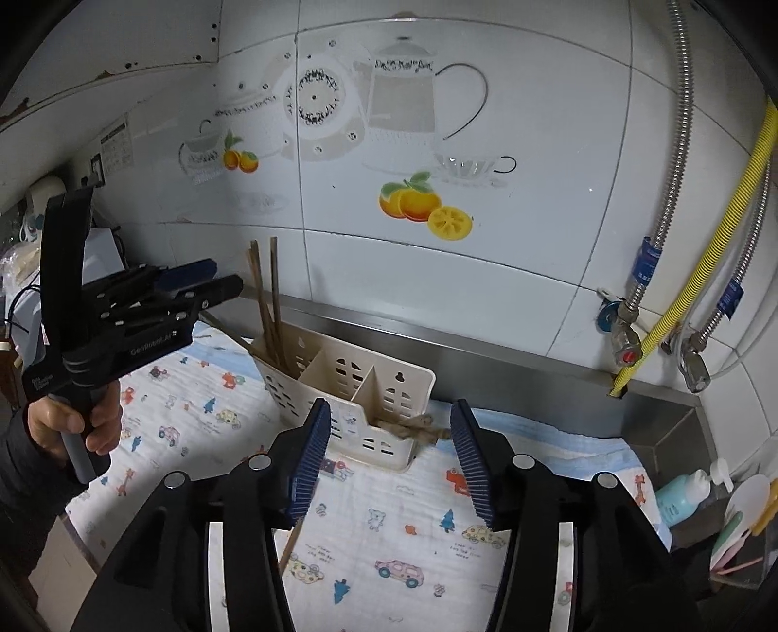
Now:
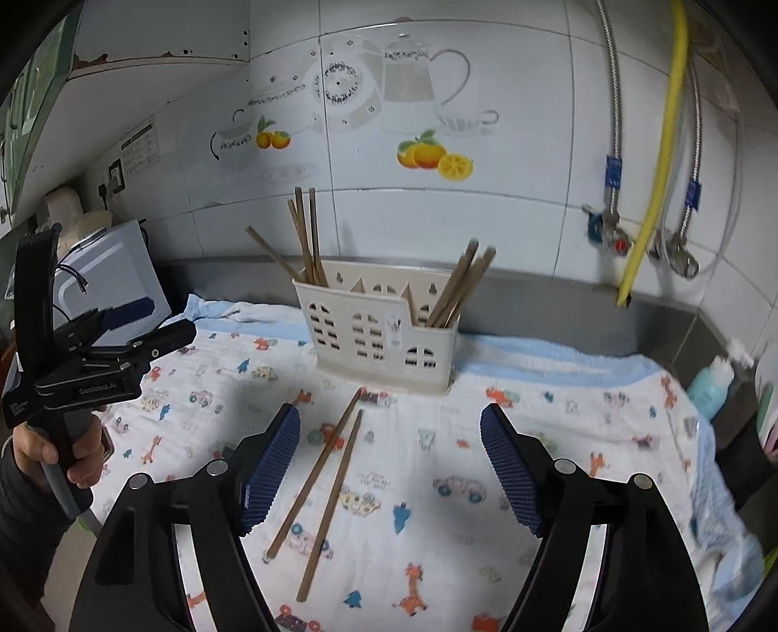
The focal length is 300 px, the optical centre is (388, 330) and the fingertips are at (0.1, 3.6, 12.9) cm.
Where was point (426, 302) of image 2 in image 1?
[392, 386]
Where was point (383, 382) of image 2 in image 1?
[342, 452]
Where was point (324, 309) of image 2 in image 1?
[280, 385]
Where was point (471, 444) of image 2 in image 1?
[419, 531]
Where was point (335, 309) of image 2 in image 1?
[290, 390]
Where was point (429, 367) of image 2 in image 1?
[387, 454]
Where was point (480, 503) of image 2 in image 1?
[415, 588]
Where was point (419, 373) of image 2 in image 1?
[377, 455]
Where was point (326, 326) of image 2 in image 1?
[284, 397]
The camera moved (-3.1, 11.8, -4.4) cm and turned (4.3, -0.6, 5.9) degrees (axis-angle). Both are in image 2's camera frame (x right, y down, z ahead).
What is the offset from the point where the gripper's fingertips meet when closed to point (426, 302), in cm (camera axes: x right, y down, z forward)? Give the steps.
Match in image 1: (392, 386)
Lens distortion: small
Corrected for the turn = (392, 386) rotated by (-4.3, 0.6, -5.9) degrees = (402, 409)
Shift in y = 409 − 302 = 107 px
Pixels from centre = 409 − 330 = 79 px
Depth = (focal length × move down − pixels from centre × move ahead) / shift = (300 × 11.8 − 79 × (-4.4)) / 107 = (3540 − (-347.6)) / 107 = 3887.6 / 107 = 36.3 cm
Right of the camera = (x − centre x) × depth / focal length = (426 − 388) × 36.3 / 300 = 4.6 cm
Down from the camera = (y − centre y) × depth / focal length = (302 − 330) × 36.3 / 300 = -3.4 cm
Offset = (right, down, depth) − fingertips = (4.6, -3.4, 36.3) − (0.1, 3.6, 12.9) = (4.5, -7.0, 23.4) cm
Would closing now pinch that exact spot? no
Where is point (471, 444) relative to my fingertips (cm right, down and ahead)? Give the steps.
Match in image 1: (419, 531)
Lens distortion: too large to triangulate
Depth ≈ 31.4 cm
Right of the camera ≈ 9.5 cm
Down from the camera ≈ 12.9 cm
Offset = (right, down, depth) − fingertips = (9.5, 12.9, 31.4) − (0.1, 3.6, 12.9) = (9.4, 9.3, 18.5) cm
Would closing now pinch that exact spot? no
